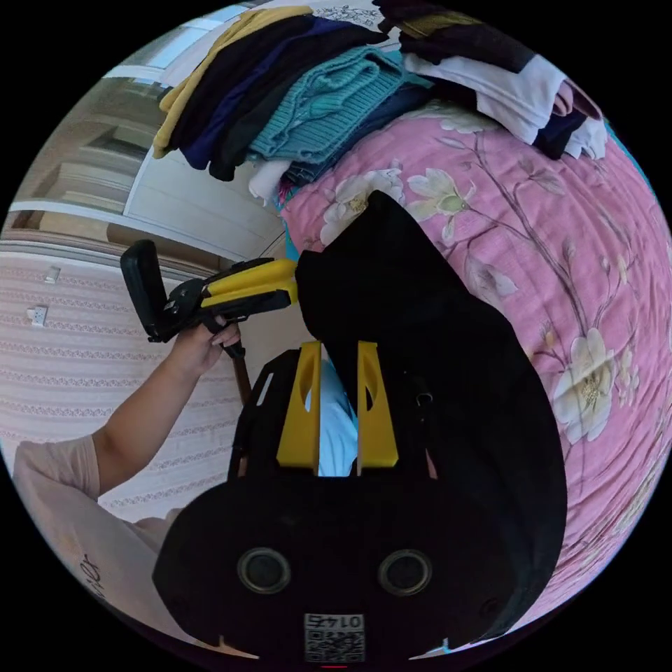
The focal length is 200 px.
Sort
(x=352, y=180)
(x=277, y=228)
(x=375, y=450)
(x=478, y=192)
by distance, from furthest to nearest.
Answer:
(x=277, y=228), (x=352, y=180), (x=478, y=192), (x=375, y=450)

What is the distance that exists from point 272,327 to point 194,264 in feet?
2.651

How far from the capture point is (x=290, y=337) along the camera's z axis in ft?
3.455

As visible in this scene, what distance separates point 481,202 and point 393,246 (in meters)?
0.099

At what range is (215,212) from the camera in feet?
2.485

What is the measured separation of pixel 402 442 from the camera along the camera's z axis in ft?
0.205

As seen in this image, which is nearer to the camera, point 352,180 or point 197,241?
point 352,180

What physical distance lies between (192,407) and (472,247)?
1.189 metres

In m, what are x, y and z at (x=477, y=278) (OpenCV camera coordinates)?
(0.117, -0.053, 0.134)

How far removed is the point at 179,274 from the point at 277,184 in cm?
123.3

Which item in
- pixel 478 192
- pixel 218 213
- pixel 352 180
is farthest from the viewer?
pixel 218 213

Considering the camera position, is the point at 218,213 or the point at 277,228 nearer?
the point at 218,213

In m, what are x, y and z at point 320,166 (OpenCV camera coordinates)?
(-0.024, -0.246, 0.208)

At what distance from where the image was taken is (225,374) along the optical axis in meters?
1.087

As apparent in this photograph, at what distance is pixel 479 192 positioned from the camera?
122mm

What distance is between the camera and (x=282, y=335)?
1.086m

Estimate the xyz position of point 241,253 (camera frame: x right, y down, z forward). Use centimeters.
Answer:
(-60.2, -55.9, 106.8)

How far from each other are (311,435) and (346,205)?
23.9cm

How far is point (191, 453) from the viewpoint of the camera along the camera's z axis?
0.705m

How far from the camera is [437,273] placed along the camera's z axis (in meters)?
0.146

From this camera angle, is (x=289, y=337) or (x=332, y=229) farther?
(x=289, y=337)

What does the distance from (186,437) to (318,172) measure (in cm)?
112.8

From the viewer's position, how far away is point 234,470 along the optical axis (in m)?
0.054
